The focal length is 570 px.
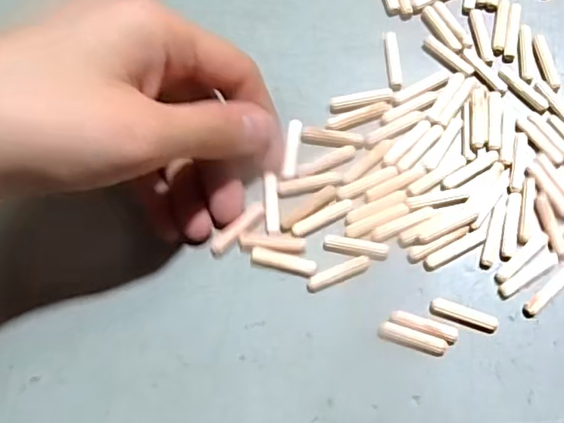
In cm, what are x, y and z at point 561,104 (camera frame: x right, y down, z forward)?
(13.4, -5.1, 25.1)

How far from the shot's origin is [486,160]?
24.9cm

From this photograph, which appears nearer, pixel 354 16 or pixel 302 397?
pixel 302 397

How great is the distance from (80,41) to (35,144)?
0.119 ft

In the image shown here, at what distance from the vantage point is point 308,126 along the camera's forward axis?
0.887 feet

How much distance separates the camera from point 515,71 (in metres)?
0.260

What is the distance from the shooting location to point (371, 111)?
10.53 inches

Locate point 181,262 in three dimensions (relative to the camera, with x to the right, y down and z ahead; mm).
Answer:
(-42, 22, 270)

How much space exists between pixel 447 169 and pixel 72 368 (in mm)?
185

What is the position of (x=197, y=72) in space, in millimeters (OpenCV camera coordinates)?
(-31, -54, 229)

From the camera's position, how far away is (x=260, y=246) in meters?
0.260

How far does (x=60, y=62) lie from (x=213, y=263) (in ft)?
0.355

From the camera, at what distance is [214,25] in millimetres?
289

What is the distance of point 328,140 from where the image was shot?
268 millimetres

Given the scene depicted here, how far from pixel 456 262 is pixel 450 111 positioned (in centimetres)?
7.2

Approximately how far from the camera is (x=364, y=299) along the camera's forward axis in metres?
0.251

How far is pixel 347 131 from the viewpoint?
26.7 centimetres

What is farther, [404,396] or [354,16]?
[354,16]

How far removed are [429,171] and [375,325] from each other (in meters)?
0.074

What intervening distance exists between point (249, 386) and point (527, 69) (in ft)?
0.637

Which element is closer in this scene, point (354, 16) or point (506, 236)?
point (506, 236)
